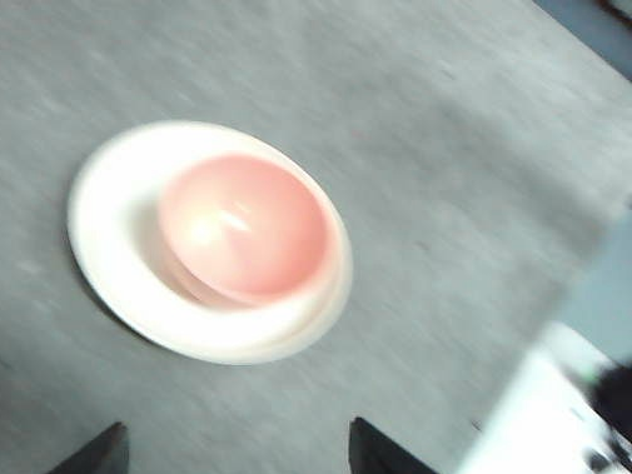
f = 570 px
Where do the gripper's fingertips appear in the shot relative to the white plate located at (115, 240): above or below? below
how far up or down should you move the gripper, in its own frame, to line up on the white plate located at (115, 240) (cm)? down 2.7 cm
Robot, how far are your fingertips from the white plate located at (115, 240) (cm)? 29.2 cm
